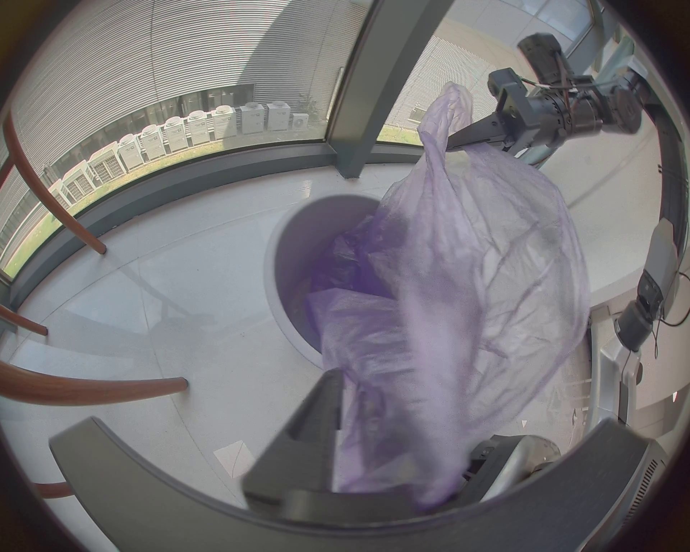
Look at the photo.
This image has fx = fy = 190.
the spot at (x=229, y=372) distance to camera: 30 cm
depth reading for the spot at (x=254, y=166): 45 cm
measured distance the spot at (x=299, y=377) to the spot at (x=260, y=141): 65 cm
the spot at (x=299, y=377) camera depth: 34 cm
